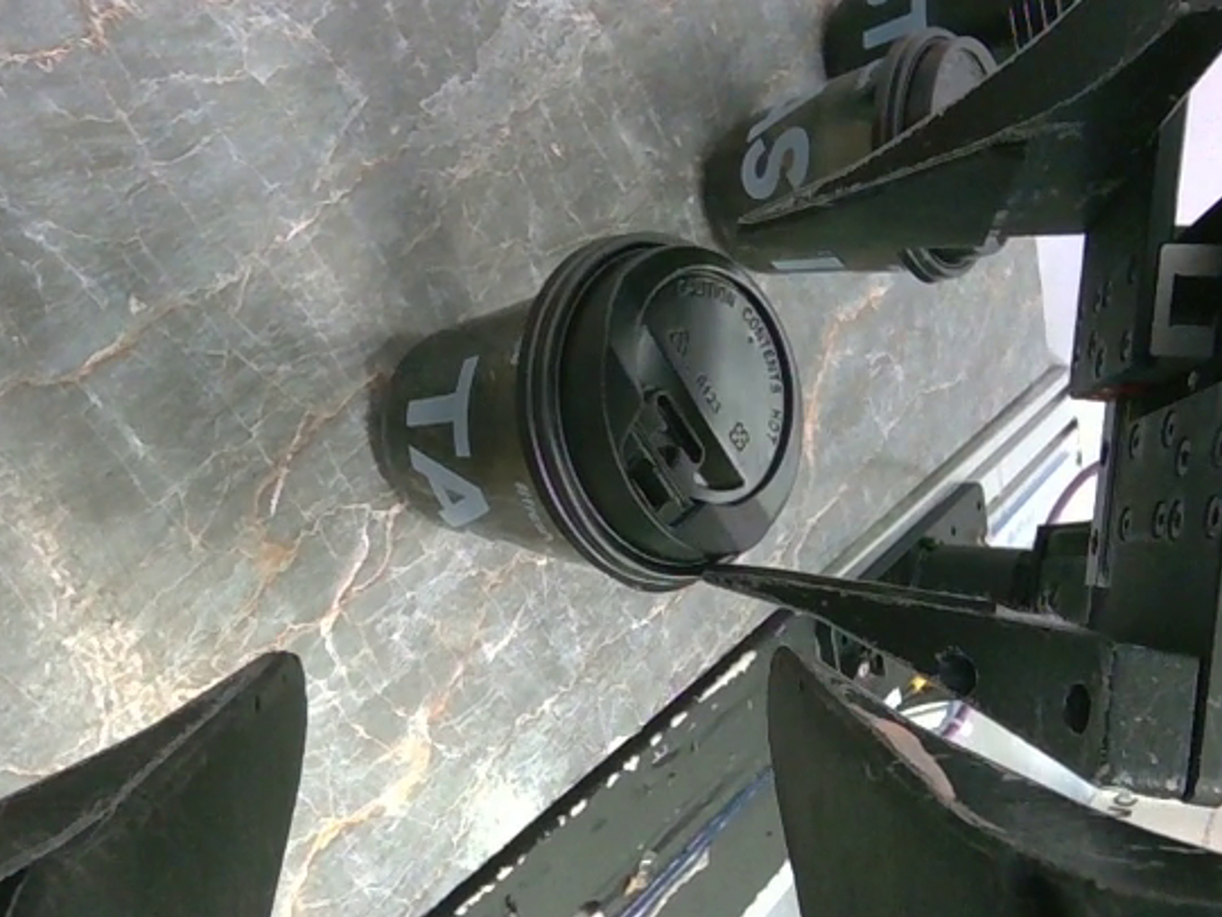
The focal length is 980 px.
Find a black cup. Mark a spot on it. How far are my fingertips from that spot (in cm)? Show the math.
Where the fingertips would meet: at (531, 667), depth ≈ 14.9 cm
Black cup: at (590, 416), depth ≈ 22.0 cm
Forward = object depth - fingertip depth = 22.0 - 14.9 = 7.1 cm
Right of the fingertips ≈ 1.2 cm
Down from the fingertips ≈ -4.7 cm
Straight-line distance = √(forward² + right² + down²) = √(7.1² + 1.2² + (-4.7)²) = 8.6 cm
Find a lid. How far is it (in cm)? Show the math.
Location: (678, 367)
Edge pixels: (679, 247), (679, 563)
Apparent size = 563 - 247 = 316 px
Physical size ≈ 7.7 cm
Depth = focal length × physical size / apparent size = 980 × 7.7 / 316 = 23.9 cm
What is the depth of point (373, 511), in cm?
30.5
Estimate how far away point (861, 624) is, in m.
0.201
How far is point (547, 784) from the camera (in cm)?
36.8
